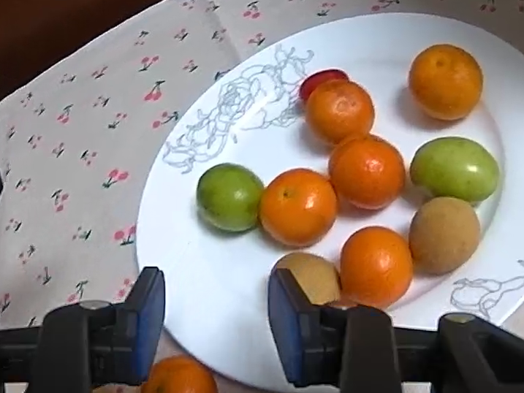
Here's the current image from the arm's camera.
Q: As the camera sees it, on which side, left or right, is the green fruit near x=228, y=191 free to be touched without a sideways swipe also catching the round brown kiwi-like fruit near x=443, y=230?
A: left
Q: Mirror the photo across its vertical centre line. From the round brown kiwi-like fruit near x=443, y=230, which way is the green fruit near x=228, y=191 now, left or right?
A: right
